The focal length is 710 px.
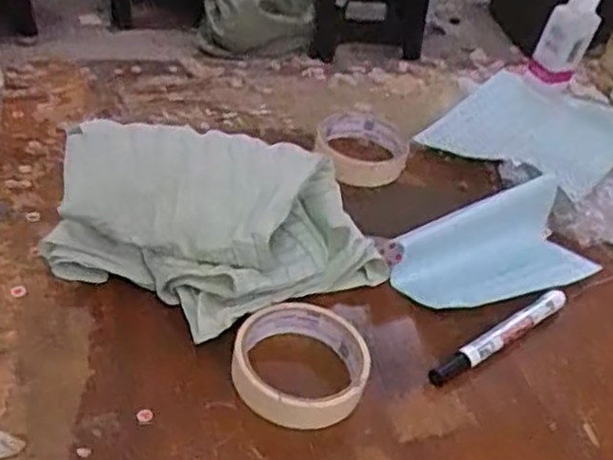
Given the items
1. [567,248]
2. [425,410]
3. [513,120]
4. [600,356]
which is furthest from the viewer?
[513,120]

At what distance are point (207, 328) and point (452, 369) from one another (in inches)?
6.87

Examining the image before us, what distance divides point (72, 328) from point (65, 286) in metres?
0.04

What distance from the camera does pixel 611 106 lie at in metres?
0.84

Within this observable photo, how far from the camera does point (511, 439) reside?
474mm

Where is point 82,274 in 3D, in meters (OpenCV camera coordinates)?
(-0.163, 0.032, 0.505)

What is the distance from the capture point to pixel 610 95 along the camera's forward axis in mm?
841

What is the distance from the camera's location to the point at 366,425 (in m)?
0.46

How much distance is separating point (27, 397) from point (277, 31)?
1.94 metres

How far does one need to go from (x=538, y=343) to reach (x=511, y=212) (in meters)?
0.11

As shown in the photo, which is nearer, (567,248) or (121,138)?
(121,138)

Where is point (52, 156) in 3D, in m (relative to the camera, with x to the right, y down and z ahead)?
(-0.221, -0.063, 0.610)

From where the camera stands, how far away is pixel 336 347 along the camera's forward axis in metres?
0.50

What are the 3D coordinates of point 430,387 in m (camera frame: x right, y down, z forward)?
(0.084, 0.109, 0.495)

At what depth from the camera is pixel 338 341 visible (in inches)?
19.62

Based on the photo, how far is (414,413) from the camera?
0.47 m

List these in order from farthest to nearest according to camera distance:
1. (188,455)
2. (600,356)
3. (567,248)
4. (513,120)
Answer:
(513,120), (567,248), (600,356), (188,455)

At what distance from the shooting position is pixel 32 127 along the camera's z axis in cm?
64.4

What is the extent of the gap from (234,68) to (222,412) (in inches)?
17.47

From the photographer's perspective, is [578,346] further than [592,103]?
No

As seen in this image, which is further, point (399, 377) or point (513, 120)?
point (513, 120)

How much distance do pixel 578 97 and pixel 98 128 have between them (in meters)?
0.57

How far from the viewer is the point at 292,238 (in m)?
0.54
